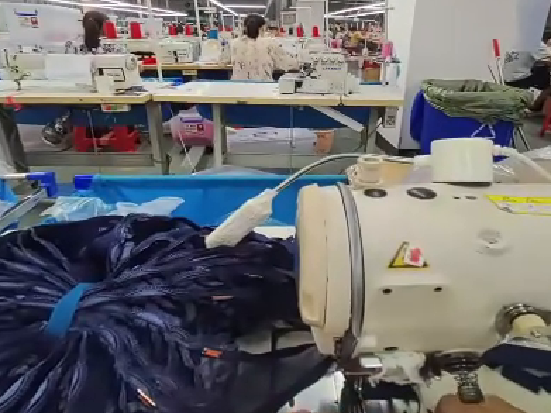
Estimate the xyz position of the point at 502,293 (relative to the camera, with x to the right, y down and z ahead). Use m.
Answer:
(0.118, 0.059, 0.238)

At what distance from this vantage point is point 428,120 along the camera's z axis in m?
2.674

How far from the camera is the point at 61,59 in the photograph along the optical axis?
1.994m

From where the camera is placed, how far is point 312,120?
2.327 meters

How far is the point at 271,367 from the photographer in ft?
1.403

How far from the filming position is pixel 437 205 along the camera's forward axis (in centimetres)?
25.6

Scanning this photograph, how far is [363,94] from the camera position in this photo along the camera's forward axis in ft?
6.517

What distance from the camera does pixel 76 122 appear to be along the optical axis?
3.392 metres

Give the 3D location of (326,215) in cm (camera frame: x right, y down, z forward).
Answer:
(2.8, 0.6, 24.9)

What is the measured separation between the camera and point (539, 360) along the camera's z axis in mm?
425

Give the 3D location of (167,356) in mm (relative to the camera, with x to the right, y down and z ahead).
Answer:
(-79, 144, 362)

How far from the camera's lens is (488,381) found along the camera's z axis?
0.407 meters

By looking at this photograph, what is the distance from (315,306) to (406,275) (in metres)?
0.055
